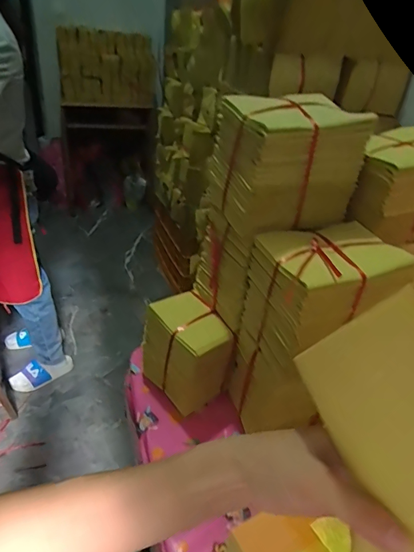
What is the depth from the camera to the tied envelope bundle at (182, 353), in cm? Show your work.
Edge pixels: (187, 291), (187, 415)
Physical size parallel to the image plane: about 19.8 cm
Apparent size = 415 - 291 = 124 px
Focal length: about 410 px
Depth = focal length * physical size / apparent size = 410 * 19.8 / 124 = 65.5 cm
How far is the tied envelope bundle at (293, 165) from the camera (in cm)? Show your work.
Edge pixels: (209, 165), (362, 165)
Physical size parallel to the image plane: about 20.3 cm
Apparent size = 362 - 209 = 153 px
Depth = focal length * physical size / apparent size = 410 * 20.3 / 153 = 54.4 cm
